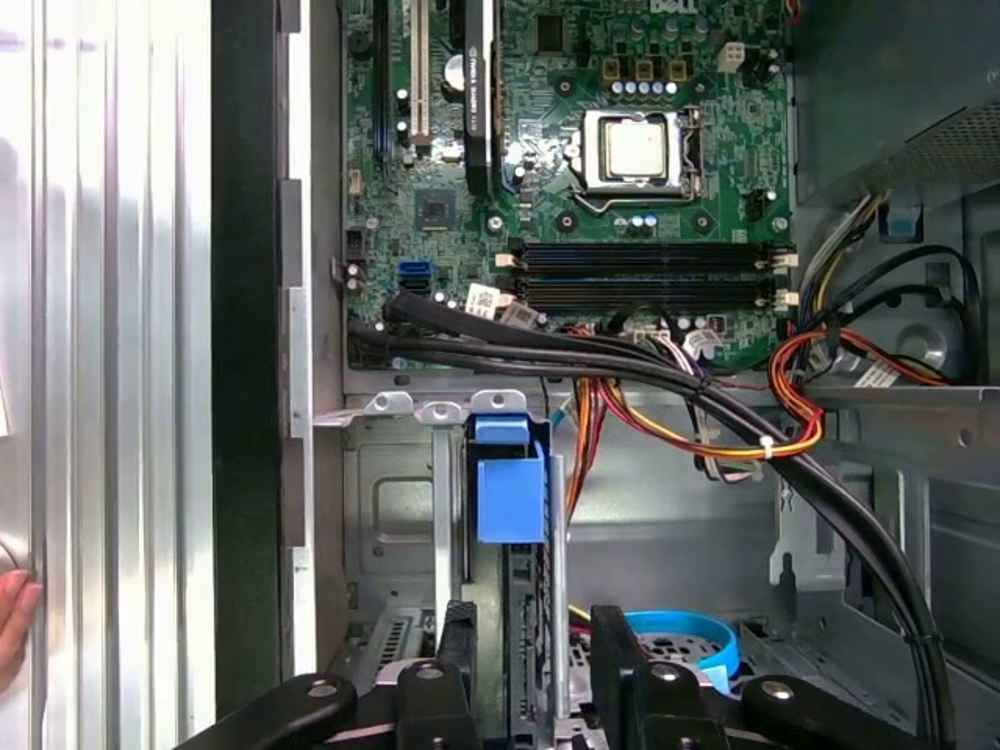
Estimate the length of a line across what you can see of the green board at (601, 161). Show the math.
Actual span: about 24.5 cm
Edges: (346, 161), (788, 161)
Span in the image = 788 - 346 = 442 px
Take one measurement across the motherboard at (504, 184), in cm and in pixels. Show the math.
Actual span: about 24.4 cm
Edges: (346, 184), (788, 184)
Span in the image = 788 - 346 = 442 px
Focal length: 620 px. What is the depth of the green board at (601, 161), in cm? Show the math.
Depth = focal length * actual span / span in the image = 620 * 24.5 / 442 = 34.4 cm
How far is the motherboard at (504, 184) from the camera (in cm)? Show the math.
Depth = focal length * actual span / span in the image = 620 * 24.4 / 442 = 34.2 cm
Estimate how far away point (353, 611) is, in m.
0.34
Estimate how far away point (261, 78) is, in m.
0.17
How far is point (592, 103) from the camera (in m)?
0.34
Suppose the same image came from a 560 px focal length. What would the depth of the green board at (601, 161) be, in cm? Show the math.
Depth = focal length * actual span / span in the image = 560 * 24.5 / 442 = 31.0 cm
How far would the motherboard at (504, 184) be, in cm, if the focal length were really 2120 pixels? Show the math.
Depth = focal length * actual span / span in the image = 2120 * 24.4 / 442 = 117.0 cm
